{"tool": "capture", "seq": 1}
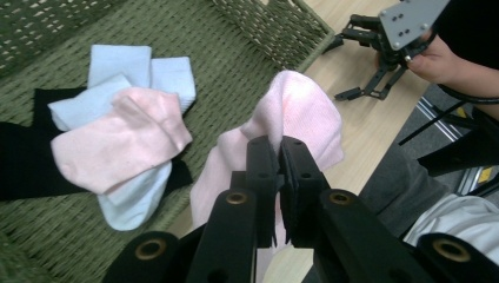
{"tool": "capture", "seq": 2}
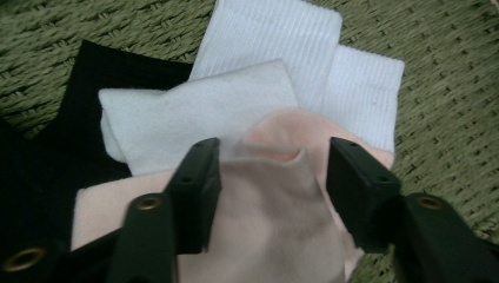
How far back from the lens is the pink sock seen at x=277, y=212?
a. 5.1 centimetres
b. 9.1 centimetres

b

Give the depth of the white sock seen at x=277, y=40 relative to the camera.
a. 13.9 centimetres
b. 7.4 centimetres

a

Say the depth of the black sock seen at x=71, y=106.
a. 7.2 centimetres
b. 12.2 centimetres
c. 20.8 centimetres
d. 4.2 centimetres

b

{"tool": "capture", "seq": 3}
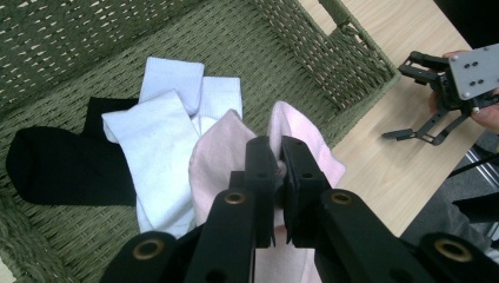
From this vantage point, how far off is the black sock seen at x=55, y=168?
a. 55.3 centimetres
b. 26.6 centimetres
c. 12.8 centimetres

b

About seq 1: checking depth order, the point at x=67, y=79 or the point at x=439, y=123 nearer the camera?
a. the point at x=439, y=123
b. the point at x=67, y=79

b

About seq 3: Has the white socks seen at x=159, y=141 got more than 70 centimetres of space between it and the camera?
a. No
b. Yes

a

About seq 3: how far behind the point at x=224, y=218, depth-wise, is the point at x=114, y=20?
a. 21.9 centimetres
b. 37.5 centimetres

a

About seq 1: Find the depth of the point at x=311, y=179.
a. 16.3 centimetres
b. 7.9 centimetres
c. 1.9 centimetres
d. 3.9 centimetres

b

